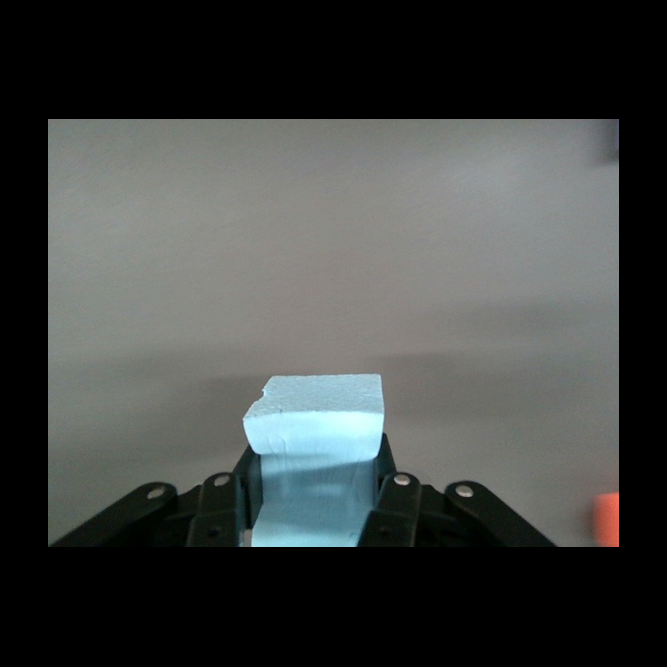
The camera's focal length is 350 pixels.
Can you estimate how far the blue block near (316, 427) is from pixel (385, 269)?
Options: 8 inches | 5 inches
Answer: 8 inches
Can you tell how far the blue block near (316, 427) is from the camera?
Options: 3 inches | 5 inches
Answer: 5 inches
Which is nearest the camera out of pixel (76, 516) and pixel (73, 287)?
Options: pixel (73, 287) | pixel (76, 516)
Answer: pixel (73, 287)
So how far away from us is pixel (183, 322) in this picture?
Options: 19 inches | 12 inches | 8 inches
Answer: 12 inches
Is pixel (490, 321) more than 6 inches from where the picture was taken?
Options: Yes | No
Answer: Yes
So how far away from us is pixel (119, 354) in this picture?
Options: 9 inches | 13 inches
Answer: 13 inches
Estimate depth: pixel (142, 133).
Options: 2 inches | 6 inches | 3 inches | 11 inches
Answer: 11 inches
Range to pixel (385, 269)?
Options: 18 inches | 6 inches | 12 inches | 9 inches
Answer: 12 inches
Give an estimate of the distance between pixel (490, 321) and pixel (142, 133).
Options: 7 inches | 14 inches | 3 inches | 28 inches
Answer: 14 inches
